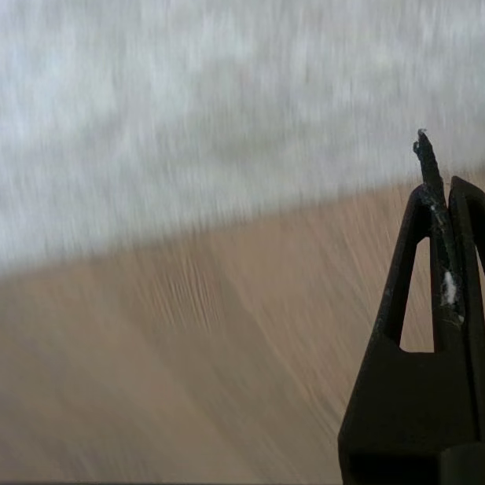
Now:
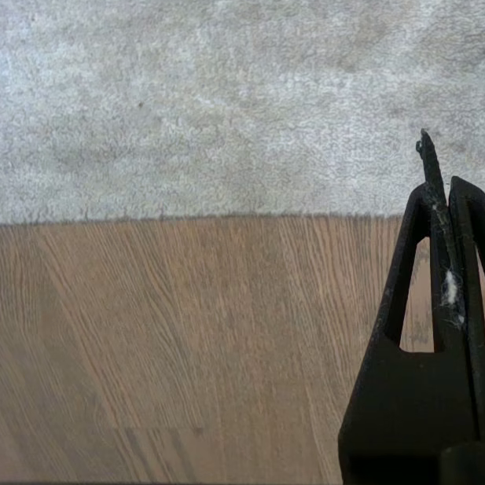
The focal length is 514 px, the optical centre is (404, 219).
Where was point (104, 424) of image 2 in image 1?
[298, 396]
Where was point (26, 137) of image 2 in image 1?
[182, 137]
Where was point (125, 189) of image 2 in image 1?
[300, 172]
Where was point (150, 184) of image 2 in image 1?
[328, 161]
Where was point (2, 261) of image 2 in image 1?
[174, 268]
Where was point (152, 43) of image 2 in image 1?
out of view
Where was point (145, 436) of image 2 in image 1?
[339, 400]
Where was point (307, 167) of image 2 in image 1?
out of view
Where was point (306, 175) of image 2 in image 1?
out of view
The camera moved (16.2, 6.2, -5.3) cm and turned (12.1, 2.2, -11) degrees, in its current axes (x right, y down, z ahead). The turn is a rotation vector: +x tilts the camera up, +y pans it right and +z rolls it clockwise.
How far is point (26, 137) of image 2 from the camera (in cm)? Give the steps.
Same point in image 1: (182, 137)
Lens distortion: too large to triangulate
Depth by eye ~ 47.0 cm
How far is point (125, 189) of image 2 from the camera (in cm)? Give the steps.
Same point in image 1: (300, 172)
Lens distortion: small
Corrected for the turn = (300, 172) rotated by (-12.1, -2.2, 11) degrees = (280, 259)
Disparity in x = 280 - 125 = 155 px
Pixels from centre = 280 - 404 = -124 px
Depth = (focal length * move right - pixels from centre * move ahead) / disparity = (514 * 16.2 - (-124) * (-5.3)) / 155 = (8326.8 - 657.2) / 155 = 7669.6 / 155 = 49.5 cm
